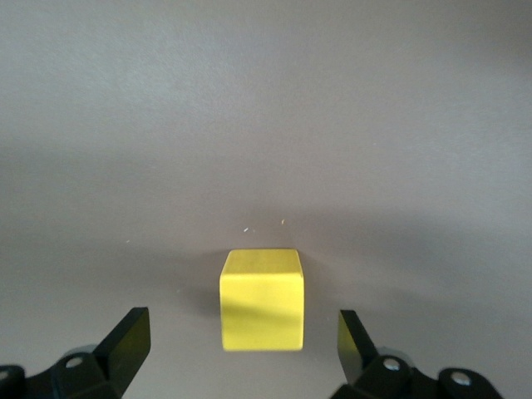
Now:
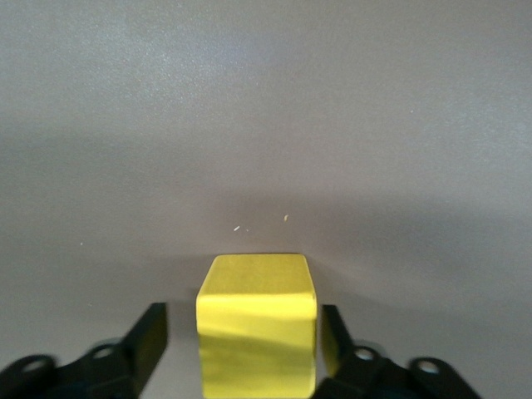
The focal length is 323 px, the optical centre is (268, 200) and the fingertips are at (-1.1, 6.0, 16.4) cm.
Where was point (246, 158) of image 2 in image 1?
[253, 177]
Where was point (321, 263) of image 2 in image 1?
[309, 256]
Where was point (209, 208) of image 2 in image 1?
[225, 214]
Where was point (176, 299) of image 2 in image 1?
[199, 283]
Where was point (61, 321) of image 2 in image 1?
[109, 301]
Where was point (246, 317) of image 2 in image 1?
[254, 290]
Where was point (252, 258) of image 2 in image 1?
[257, 252]
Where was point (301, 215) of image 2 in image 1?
[295, 220]
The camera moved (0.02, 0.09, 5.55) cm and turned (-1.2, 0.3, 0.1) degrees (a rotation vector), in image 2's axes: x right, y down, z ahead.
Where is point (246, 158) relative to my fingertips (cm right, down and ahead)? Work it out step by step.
In image 1: (253, 177)
Lens distortion: small, but the parallax is too slight for a reliable depth
Depth ≈ 16.6 cm
Right of the camera = (x - centre x) * depth / focal length = (246 - 268) * 16.6 / 323 = -1.1 cm
Down from the camera = (y - centre y) * depth / focal length = (158 - 200) * 16.6 / 323 = -2.2 cm
From the fingertips = (right, down, depth) - fingertips = (-1.1, -2.2, 16.6) - (-1.1, 6.0, 16.4) = (0.0, -8.2, 0.2) cm
Between the fingers? no
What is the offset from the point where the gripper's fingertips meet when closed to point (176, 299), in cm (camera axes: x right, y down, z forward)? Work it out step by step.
In image 1: (199, 283)
Lens distortion: small
Without the rotation = (199, 283) rotated by (1.2, -0.3, -0.1) degrees = (198, 276)
Shift in y = 276 - 299 = -23 px
Pixels from centre = 276 - 200 = 76 px
Depth = (focal length * move down - pixels from centre * move ahead) / shift = (323 * 0.09 - 76 * 5.55) / (-23) = (29.07 - 421.8) / (-23) = -392.73 / (-23) = 17.1 cm
Right of the camera = (x - centre x) * depth / focal length = (176 - 268) * 17.1 / 323 = -4.9 cm
Down from the camera = (y - centre y) * depth / focal length = (299 - 200) * 17.1 / 323 = 5.2 cm
From the fingertips = (right, down, depth) - fingertips = (-4.9, 5.2, 17.1) - (-1.1, 6.0, 16.4) = (-3.8, -0.8, 0.7) cm
Between the fingers? maybe
